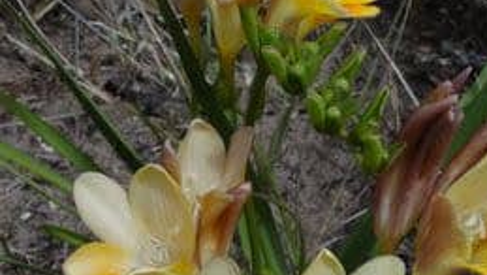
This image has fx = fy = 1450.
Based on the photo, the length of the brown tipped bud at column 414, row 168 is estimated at 4.0 cm.
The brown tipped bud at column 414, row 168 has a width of 1.1 cm.
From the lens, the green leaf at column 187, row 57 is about 35.7 cm away.
